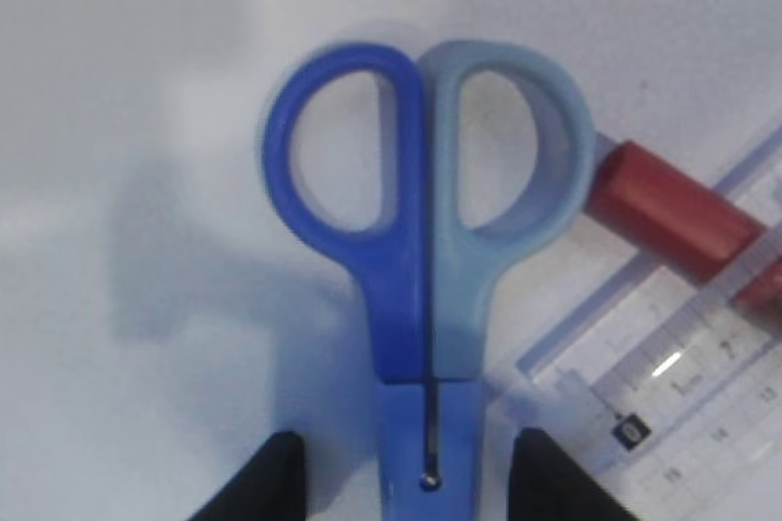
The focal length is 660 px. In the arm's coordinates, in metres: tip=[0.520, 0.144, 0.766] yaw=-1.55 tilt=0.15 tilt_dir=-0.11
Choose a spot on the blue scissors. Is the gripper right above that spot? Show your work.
Blue scissors: at (427, 272)
Where the gripper would land: (405, 475)
Error right in the image: about 0.003 m
Error up in the image: about 0.038 m
Image right, in the arm's axes = (cos(yaw), sin(yaw)) = (cos(-1.55), sin(-1.55)) = (0.021, -1.000)
Image up, in the arm's axes = (-sin(yaw), cos(yaw)) = (1.000, 0.021)
Move = error right * image right + error up * image up = 0.003 * (0.021, -1.000) + 0.038 * (1.000, 0.021) = (0.038, -0.002) m
New position = tip + move = (0.520, 0.144) + (0.038, -0.002) = (0.558, 0.142) m
Distance to move = sqrt(0.038^2 + (-0.002)^2) = 0.038 m
Lined up (within 0.02 m)? 0.038 >= 0.02, so no
